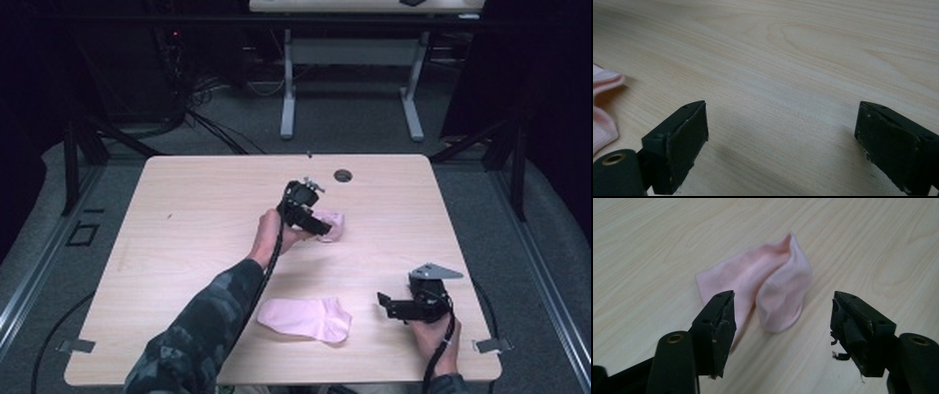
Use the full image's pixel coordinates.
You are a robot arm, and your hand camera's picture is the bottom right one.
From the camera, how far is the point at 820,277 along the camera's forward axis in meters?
0.186

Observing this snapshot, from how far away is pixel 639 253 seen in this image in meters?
0.180

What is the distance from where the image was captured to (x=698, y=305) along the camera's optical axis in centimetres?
16.6

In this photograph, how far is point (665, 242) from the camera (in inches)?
7.33

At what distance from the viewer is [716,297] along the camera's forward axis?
3.63 inches

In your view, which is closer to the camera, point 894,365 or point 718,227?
point 894,365

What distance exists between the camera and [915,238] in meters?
0.214

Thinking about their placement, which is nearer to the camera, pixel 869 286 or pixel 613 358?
pixel 613 358

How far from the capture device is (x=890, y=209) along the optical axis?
0.746ft

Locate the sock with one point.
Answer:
(766, 286)

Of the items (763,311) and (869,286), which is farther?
(869,286)

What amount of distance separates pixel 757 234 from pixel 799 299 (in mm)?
85

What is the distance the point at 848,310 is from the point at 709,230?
0.167 m

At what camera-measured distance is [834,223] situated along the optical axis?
212 mm

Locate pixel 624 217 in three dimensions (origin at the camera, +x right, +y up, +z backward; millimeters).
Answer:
(-149, 82, -193)

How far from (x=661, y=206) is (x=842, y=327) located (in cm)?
22.2

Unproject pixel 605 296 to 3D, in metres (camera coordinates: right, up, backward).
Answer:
(-0.143, 0.000, -0.163)

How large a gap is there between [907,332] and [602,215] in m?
0.329
